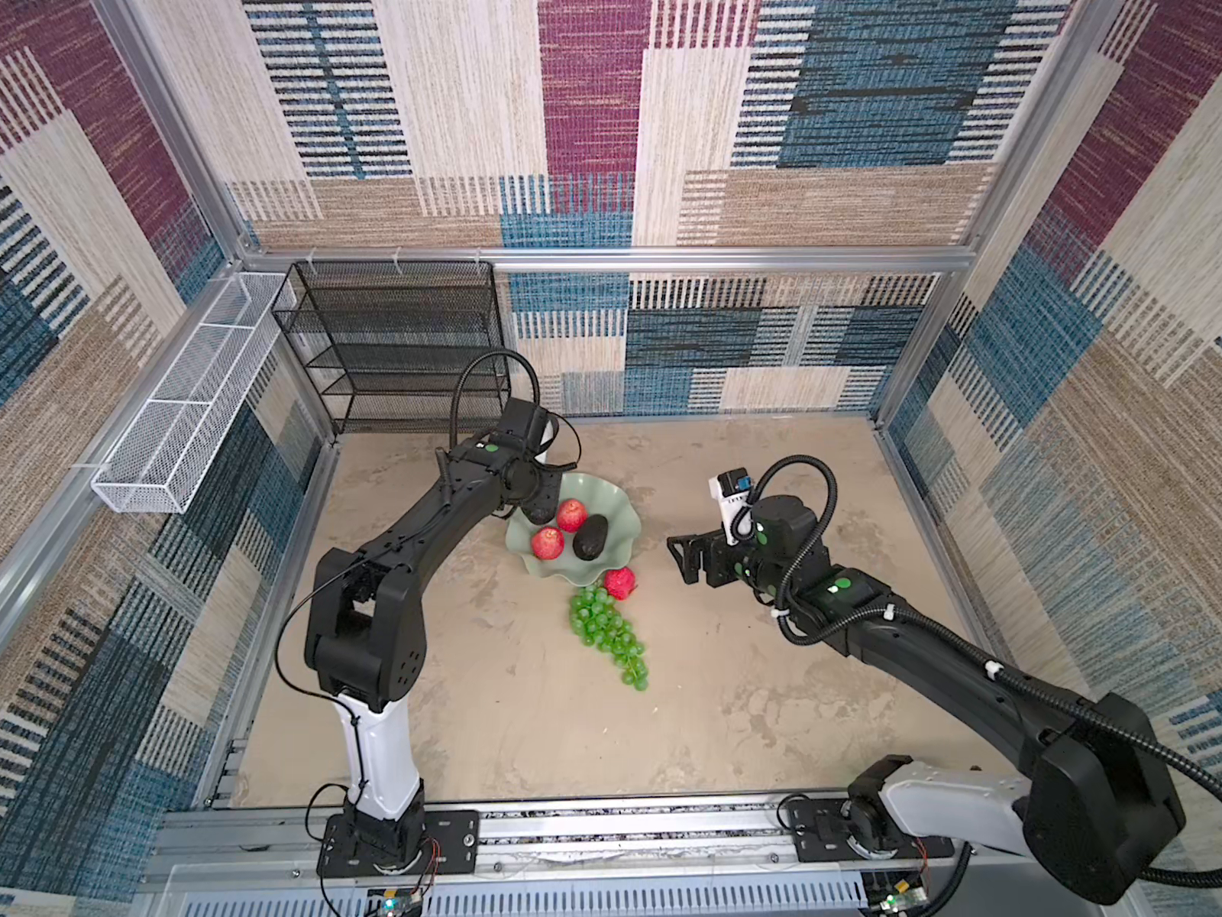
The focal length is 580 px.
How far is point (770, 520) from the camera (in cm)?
63.2
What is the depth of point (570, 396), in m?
1.234
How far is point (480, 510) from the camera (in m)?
0.647
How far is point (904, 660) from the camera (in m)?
0.538
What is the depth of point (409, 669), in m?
0.542
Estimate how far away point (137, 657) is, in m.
0.739
